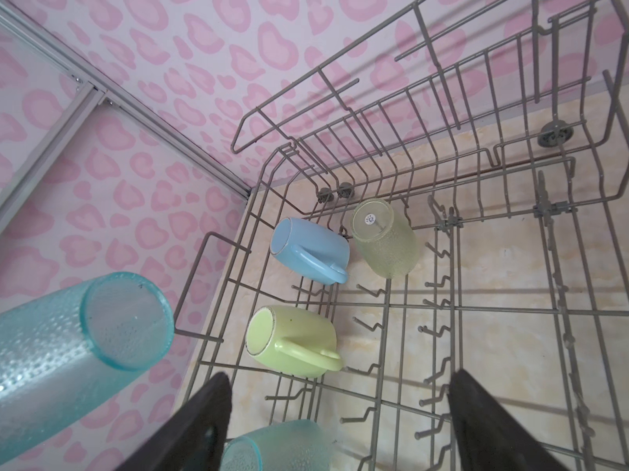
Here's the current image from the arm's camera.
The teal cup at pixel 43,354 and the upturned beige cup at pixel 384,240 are 263 mm apart.
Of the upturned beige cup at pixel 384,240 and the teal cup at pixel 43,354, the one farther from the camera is the upturned beige cup.
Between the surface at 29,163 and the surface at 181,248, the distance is 311 mm.
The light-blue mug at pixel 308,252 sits 371 mm from the camera.
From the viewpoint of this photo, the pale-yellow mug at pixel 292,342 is 313 mm away.
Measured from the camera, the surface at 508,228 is 328 mm away.
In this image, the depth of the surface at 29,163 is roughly 527 mm.
